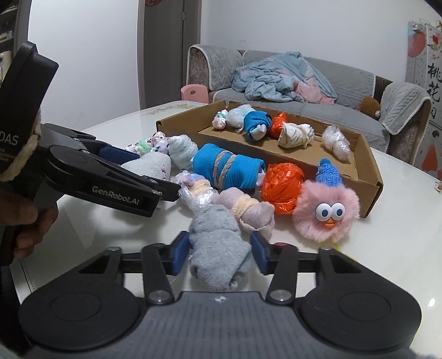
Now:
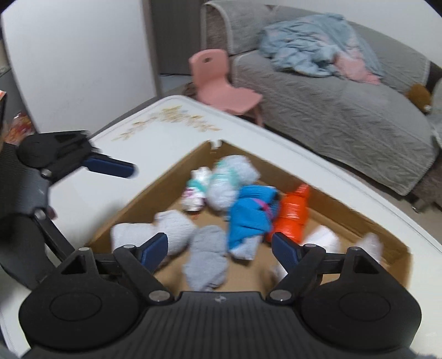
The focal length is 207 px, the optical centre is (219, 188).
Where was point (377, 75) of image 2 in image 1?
[331, 97]
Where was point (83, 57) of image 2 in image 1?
[86, 81]
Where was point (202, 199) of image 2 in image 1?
[225, 121]
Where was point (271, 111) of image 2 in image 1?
hidden
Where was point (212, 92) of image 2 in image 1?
hidden
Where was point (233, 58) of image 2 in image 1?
[212, 93]
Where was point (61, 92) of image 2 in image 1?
[64, 110]
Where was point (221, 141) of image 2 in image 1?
[229, 102]
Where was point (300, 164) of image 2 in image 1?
hidden
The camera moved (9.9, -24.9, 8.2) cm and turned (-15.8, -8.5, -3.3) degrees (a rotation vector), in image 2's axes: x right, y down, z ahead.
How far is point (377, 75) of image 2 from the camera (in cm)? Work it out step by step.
Same point in image 1: (331, 97)
Lens distortion: too large to triangulate
Estimated depth: about 83.2 cm
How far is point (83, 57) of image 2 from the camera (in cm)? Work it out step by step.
Same point in image 1: (86, 81)
Lens distortion: too large to triangulate
Estimated depth: about 77.9 cm
